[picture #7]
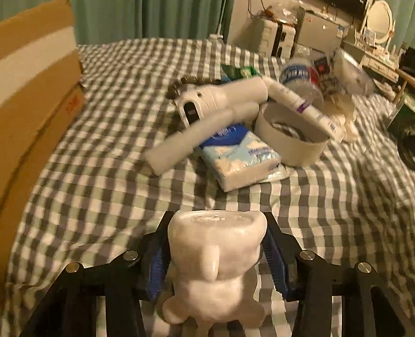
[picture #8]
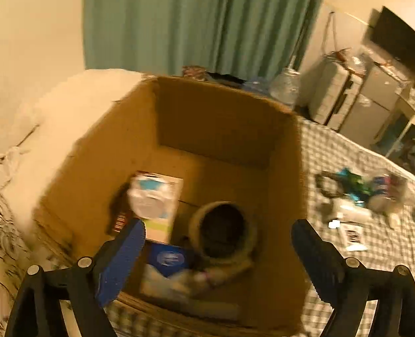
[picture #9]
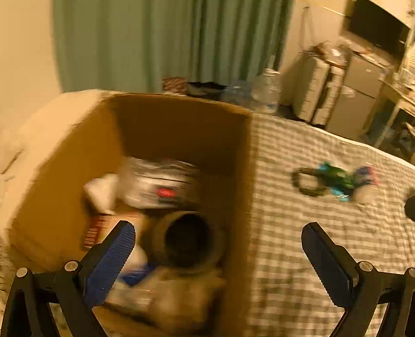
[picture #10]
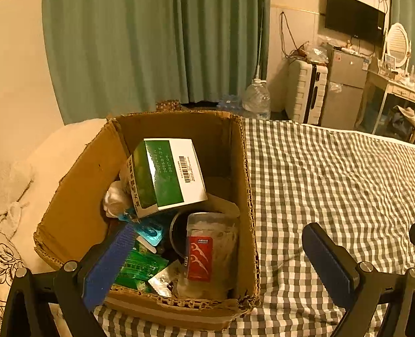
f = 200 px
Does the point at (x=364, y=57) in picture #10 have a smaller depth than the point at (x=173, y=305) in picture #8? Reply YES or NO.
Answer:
NO
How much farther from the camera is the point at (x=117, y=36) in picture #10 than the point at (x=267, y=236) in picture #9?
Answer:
22.7 inches
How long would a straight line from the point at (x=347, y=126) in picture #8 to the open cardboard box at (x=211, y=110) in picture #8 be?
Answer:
68.3 inches
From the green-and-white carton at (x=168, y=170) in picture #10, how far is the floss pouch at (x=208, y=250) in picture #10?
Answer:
4.1 inches
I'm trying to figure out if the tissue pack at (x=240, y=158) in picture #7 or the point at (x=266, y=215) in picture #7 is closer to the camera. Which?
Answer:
the point at (x=266, y=215) in picture #7
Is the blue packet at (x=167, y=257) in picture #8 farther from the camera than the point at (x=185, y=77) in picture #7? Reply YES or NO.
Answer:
NO
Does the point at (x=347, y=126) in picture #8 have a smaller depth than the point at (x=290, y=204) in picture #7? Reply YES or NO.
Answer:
NO
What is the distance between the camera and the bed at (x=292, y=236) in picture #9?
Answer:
11.4 inches
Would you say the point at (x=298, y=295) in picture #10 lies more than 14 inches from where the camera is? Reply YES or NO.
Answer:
NO
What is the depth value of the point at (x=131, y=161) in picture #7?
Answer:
6.8 inches
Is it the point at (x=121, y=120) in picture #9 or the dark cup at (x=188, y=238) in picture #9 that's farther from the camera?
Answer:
the point at (x=121, y=120) in picture #9
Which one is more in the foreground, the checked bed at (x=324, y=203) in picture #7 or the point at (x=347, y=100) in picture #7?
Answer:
the checked bed at (x=324, y=203) in picture #7
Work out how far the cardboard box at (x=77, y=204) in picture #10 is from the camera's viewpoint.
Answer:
9.3 inches
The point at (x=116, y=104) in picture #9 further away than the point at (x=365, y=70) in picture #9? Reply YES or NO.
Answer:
NO
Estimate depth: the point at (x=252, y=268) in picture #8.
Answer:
9.6 inches
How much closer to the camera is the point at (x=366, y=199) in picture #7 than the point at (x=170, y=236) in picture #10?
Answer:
3.7 inches
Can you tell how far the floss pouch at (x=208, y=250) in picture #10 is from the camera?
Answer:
8.4 inches
